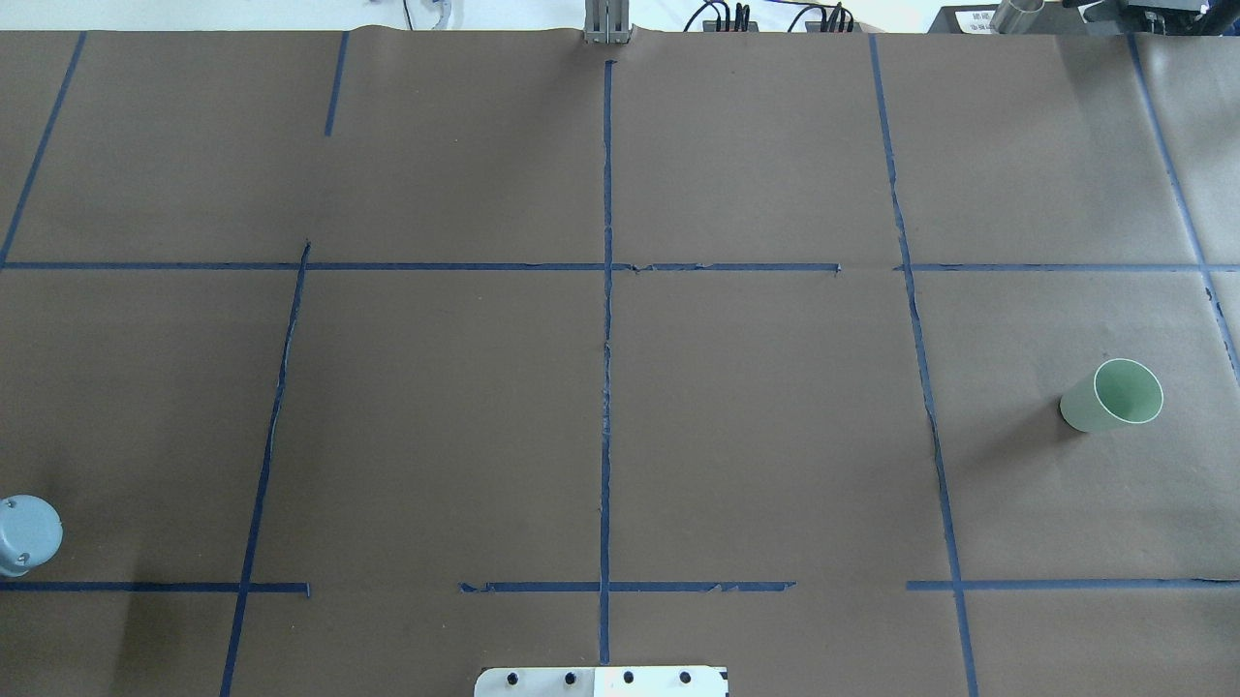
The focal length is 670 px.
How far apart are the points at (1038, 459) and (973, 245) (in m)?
0.293
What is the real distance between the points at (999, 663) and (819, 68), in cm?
82.9
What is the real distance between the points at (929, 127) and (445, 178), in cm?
70.3
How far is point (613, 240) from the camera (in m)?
0.913
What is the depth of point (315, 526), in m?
0.773
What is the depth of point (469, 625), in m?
0.740
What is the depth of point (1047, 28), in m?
1.071
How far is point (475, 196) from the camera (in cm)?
94.0
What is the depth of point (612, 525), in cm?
78.0
